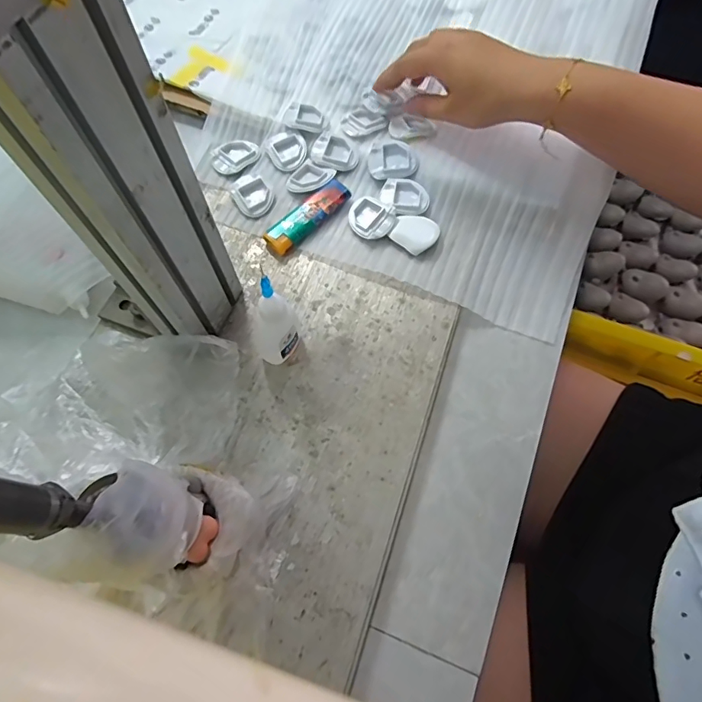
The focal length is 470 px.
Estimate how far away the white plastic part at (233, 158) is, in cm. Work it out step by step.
Edges: (211, 155), (260, 155)
Real span ≈ 4.2 cm
Span in the image = 260 − 211 = 49 px
Distance from the camera = focal length × real span / span in the image = 470 × 4.2 / 49 = 40.3 cm
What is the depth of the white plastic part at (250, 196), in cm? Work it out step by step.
Edges: (238, 178), (265, 214)
Real span ≈ 3.7 cm
Span in the image = √((265 − 238)² + (214 − 178)²) = 45 px
Distance from the camera = focal length × real span / span in the image = 470 × 3.7 / 45 = 38.6 cm
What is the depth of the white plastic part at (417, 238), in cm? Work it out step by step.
Edges: (396, 217), (434, 244)
Real span ≈ 3.7 cm
Span in the image = √((434 − 396)² + (244 − 217)²) = 47 px
Distance from the camera = focal length × real span / span in the image = 470 × 3.7 / 47 = 37.0 cm
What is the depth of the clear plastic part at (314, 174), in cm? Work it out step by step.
Edges: (286, 187), (336, 171)
Real span ≈ 4.4 cm
Span in the image = √((336 − 286)² + (187 − 171)²) = 52 px
Distance from the camera = focal length × real span / span in the image = 470 × 4.4 / 52 = 39.8 cm
